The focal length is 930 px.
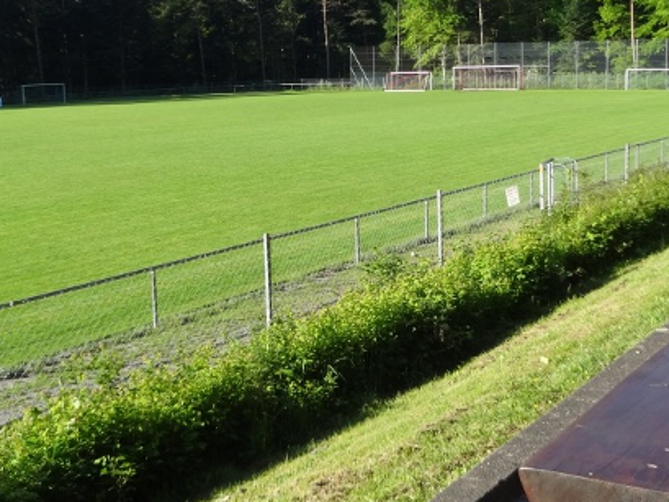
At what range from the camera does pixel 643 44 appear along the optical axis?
74257mm

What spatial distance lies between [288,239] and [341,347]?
8.07m

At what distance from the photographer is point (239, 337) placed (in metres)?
10.3

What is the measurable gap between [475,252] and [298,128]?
3119 centimetres

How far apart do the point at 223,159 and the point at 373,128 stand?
41.2ft

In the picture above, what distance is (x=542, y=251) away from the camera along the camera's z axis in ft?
36.5

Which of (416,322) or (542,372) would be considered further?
(416,322)

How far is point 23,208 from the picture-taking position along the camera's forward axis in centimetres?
2052

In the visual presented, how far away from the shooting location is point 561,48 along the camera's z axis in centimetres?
7694

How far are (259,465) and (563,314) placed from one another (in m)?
4.52

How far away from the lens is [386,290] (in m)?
9.48

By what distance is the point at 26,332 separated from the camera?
11232 millimetres

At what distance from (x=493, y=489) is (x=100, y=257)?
37.9ft

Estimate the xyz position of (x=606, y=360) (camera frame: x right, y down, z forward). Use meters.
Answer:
(2.04, 0.82, 7.06)

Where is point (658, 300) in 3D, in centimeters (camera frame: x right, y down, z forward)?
(307, 46, 886)

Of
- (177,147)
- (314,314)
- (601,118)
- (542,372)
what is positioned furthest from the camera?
(601,118)

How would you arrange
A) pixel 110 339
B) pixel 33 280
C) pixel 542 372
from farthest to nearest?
pixel 33 280 → pixel 110 339 → pixel 542 372

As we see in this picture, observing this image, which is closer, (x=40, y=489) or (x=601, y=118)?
(x=40, y=489)

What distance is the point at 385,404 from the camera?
8.07 metres

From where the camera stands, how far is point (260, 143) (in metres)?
34.9

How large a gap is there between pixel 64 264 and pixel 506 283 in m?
7.67

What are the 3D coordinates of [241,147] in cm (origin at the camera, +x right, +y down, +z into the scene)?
(-332, -368, 3314)

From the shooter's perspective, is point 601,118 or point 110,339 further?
point 601,118
